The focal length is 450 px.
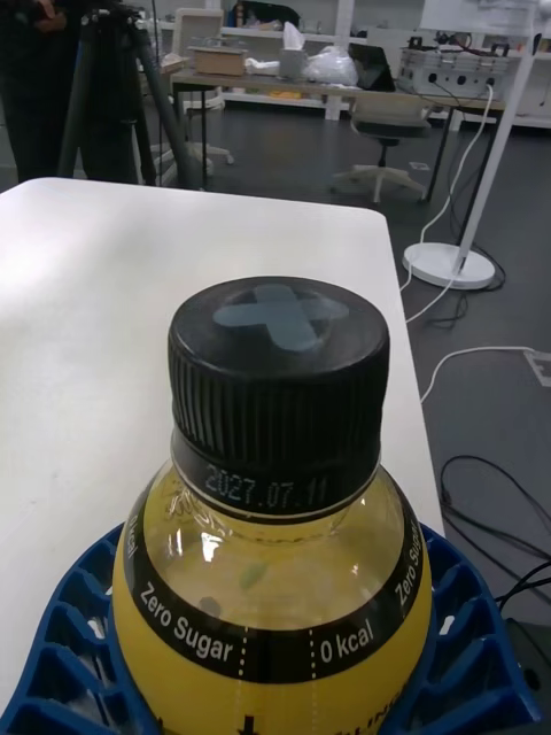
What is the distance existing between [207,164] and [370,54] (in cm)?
150.2

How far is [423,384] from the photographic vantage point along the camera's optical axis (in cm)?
157.6

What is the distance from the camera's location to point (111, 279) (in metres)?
0.500

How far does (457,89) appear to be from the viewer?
215.2cm

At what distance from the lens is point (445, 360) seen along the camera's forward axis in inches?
66.50

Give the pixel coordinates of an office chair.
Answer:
(383, 145)

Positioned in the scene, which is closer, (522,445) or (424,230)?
(522,445)

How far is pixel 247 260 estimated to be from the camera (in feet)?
1.834

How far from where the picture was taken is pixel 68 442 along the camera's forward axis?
1.026 feet

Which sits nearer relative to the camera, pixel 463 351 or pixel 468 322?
pixel 463 351

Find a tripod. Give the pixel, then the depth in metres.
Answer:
(148, 71), 1.149 metres

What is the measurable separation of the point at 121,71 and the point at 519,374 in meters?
1.592

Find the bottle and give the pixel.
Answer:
[277, 552]

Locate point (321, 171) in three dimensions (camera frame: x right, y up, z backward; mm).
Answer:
(385, 1584, -3594)

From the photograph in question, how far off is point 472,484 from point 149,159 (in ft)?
4.540

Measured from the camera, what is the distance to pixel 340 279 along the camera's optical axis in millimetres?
530

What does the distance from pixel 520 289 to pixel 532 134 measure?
13.394 feet

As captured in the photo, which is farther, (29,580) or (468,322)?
(468,322)

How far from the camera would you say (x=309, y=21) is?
15.232 feet

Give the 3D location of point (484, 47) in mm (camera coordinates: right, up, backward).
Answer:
(1053, 1607, -2231)
